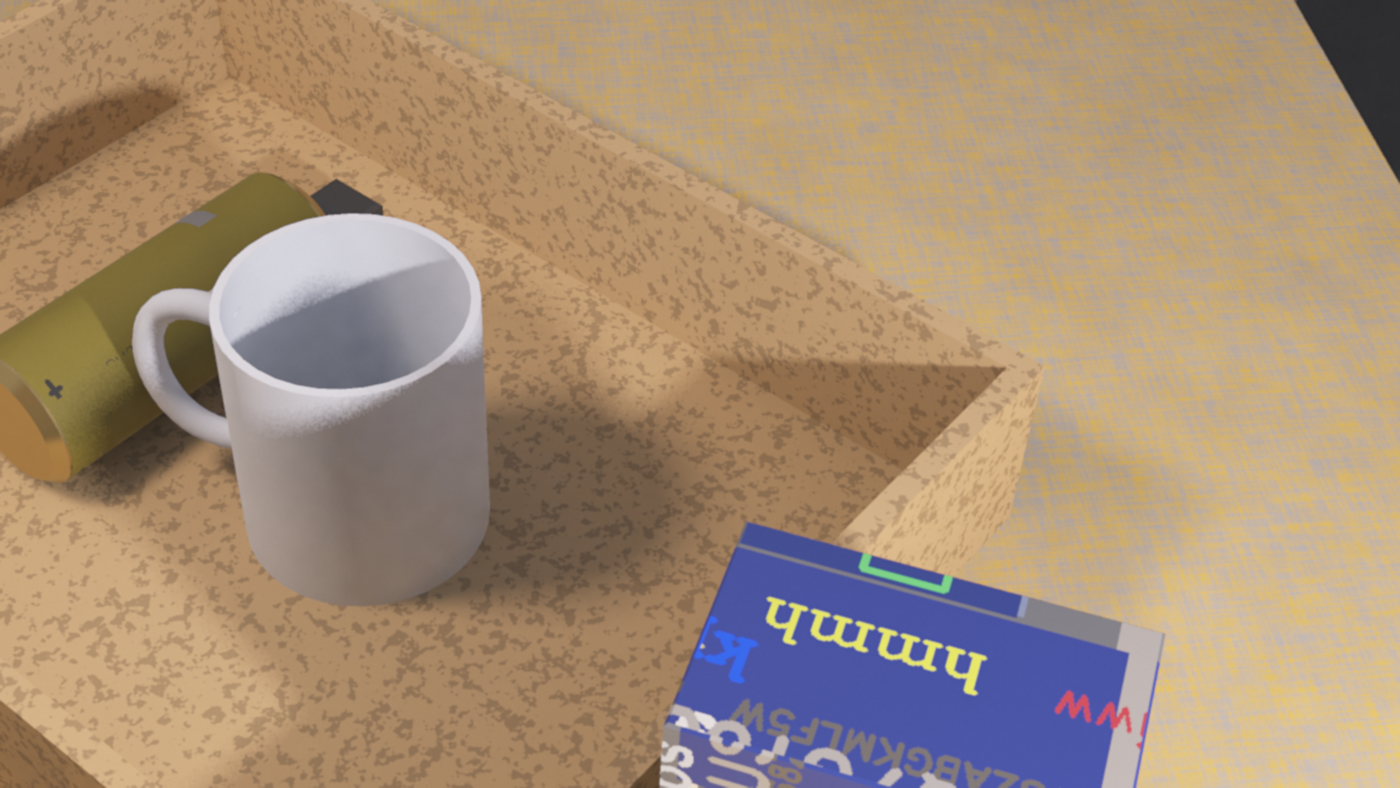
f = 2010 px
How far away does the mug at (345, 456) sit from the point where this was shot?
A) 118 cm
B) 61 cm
B
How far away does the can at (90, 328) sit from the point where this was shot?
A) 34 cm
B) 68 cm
B
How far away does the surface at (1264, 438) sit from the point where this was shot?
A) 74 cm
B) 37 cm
A
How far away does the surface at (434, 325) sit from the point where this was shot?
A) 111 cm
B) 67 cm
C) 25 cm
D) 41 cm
B
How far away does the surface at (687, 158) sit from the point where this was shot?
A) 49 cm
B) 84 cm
B
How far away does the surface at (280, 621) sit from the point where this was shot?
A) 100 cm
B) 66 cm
B
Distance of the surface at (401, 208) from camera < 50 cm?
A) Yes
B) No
B
